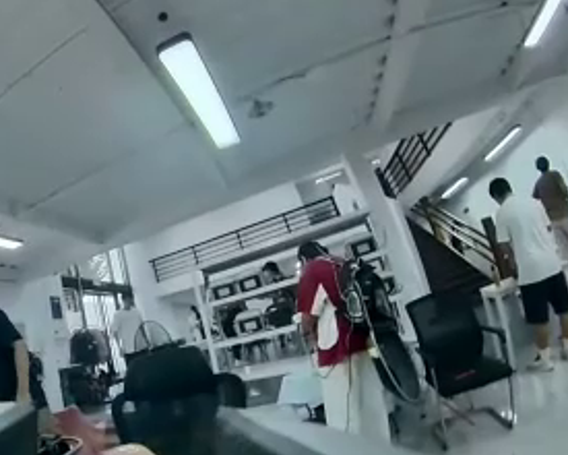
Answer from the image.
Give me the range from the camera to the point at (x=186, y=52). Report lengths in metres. roughly 1.486 metres
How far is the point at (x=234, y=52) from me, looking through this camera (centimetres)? roughly 208.8 centimetres
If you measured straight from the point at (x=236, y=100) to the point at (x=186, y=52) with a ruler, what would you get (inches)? roughly 42.8 inches
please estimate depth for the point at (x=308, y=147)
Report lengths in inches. roughly 152.6 inches
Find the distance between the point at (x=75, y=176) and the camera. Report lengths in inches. roughly 95.3 inches
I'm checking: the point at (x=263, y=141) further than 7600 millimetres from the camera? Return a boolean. false
